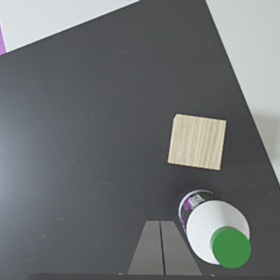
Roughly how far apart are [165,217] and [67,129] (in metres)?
0.170

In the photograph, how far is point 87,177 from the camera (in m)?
0.444

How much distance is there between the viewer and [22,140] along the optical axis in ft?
1.473

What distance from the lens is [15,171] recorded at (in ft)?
1.468

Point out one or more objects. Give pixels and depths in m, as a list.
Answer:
- block [197,141]: 0.385 m
- bottle [215,229]: 0.289 m

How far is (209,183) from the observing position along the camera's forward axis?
1.435 ft

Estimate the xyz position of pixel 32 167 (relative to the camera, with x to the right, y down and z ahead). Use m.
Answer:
(-0.139, 0.036, 0.447)

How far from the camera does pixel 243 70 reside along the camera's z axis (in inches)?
17.41

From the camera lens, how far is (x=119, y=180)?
0.442 m

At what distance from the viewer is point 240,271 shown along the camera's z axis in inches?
16.99

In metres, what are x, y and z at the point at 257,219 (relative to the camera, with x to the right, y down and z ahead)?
(0.148, 0.101, 0.433)

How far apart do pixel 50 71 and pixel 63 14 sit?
0.079m

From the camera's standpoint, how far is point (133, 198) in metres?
0.440
